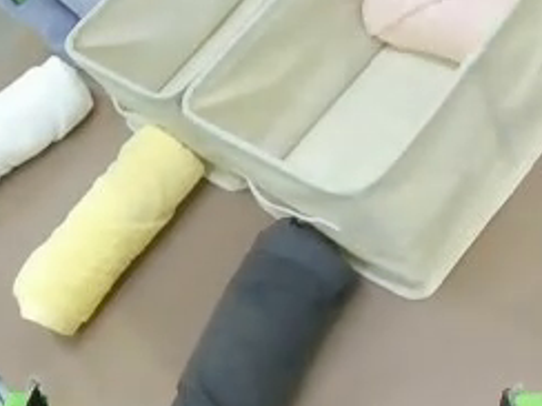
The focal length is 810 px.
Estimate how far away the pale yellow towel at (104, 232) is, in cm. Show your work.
Actual size ≈ 7.3 cm
Edges: (74, 207), (133, 256)
Size in the image = √((133 − 74)² + (256 − 207)²) = 77 px
Depth = focal length × actual size / size in the image = 810 × 7.3 / 77 = 76.8 cm
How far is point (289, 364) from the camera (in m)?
0.589
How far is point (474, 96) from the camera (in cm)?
54.7
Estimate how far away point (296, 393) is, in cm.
61.6
